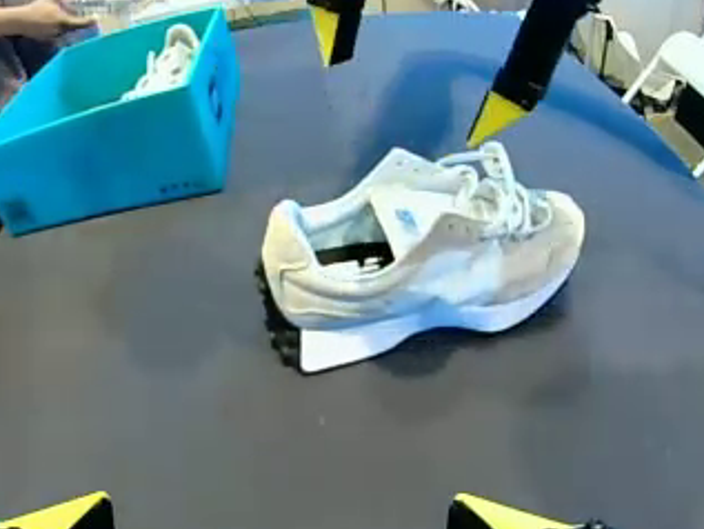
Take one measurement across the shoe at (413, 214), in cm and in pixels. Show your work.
Physical size ≈ 13.9 cm
Endpoints: (399, 150), (439, 330)
Apparent size = sqrt((439 - 399)^2 + (330 - 150)^2) = 184 px
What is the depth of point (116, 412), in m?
0.365
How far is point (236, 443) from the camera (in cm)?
33.4
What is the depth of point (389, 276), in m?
0.296
